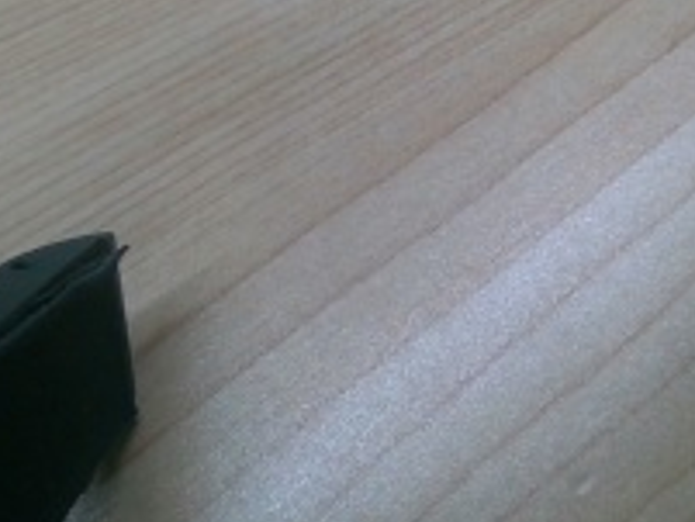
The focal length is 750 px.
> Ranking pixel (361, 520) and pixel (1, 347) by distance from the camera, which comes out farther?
Pixel (361, 520).
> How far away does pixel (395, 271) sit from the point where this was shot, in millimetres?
104mm.
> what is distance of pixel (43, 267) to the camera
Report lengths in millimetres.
79mm.
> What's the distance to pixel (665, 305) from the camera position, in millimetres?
98mm.
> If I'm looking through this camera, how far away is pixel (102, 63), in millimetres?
122mm.
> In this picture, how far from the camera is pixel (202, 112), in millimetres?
117mm.
